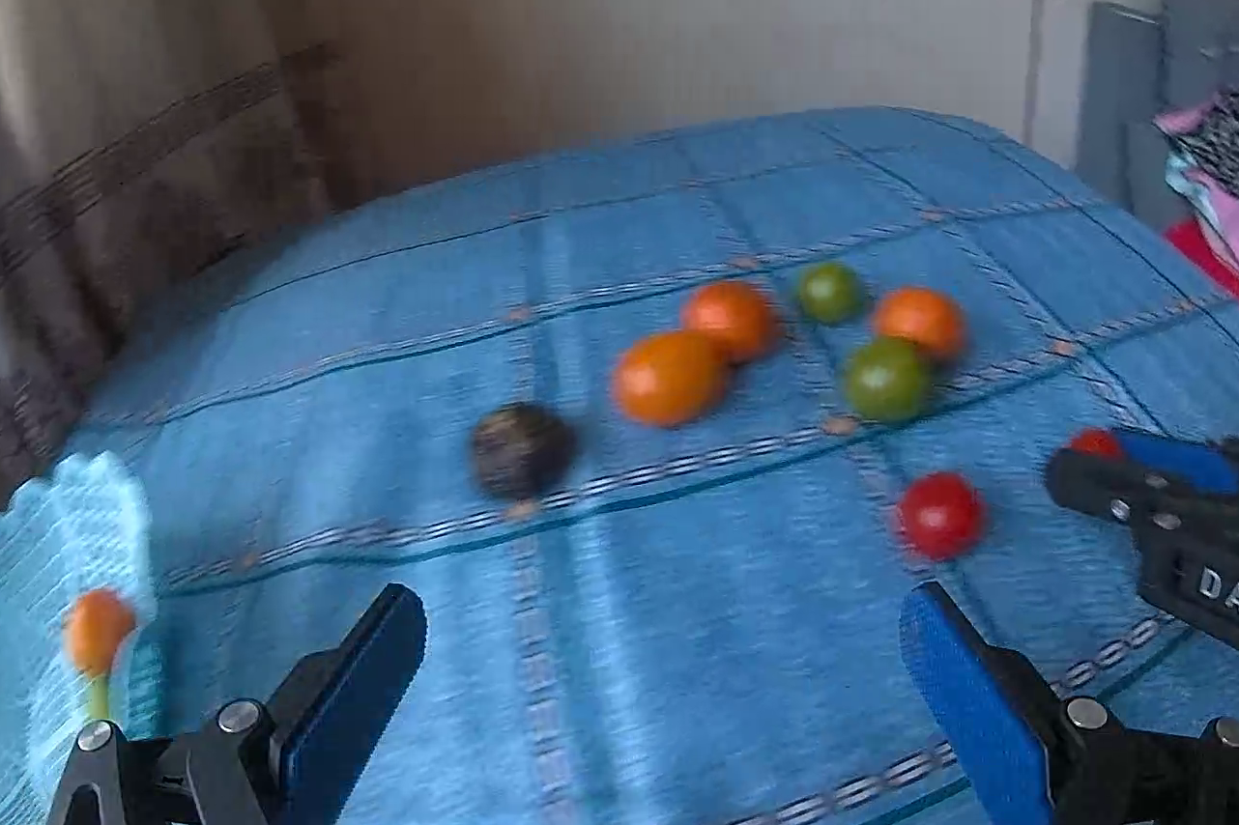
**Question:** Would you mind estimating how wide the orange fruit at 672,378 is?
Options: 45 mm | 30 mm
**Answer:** 45 mm

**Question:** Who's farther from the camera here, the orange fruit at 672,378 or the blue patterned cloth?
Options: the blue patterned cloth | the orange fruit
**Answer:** the orange fruit

